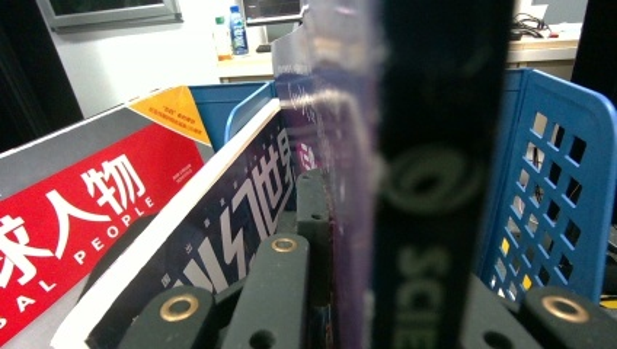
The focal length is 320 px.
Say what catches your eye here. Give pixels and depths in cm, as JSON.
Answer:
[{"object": "red-and-white magazine", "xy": [93, 197], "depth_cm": 16.3}]

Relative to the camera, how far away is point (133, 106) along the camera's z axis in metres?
0.193

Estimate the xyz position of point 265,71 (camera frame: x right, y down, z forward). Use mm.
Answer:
(-173, -435, 1327)

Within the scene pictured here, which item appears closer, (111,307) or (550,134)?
(111,307)

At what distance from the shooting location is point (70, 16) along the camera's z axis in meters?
1.327

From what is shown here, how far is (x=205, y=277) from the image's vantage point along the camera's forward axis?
0.099 m

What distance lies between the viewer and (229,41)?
1381 millimetres

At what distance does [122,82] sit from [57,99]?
0.278 metres

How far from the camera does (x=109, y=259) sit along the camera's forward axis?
6.49 inches

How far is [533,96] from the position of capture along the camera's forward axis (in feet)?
0.604

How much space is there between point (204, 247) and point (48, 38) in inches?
58.30

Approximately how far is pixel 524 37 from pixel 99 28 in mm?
1740

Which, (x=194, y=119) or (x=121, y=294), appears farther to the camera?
(x=194, y=119)

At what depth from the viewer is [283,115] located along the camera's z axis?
195mm

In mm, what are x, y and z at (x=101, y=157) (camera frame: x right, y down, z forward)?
(-111, -9, 170)

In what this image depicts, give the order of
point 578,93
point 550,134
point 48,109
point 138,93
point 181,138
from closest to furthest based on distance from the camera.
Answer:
point 578,93 < point 550,134 < point 181,138 < point 48,109 < point 138,93

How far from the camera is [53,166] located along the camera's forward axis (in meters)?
0.149

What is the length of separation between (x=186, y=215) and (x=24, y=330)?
10.0 centimetres
